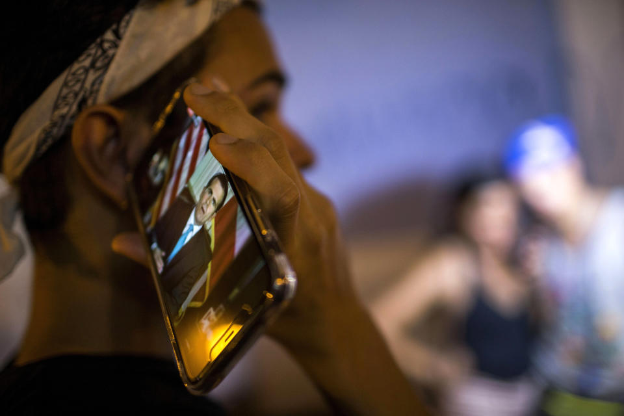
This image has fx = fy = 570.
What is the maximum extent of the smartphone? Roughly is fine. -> around 158 millimetres
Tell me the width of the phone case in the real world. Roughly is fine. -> around 69 millimetres
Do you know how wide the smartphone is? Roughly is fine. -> around 76 millimetres
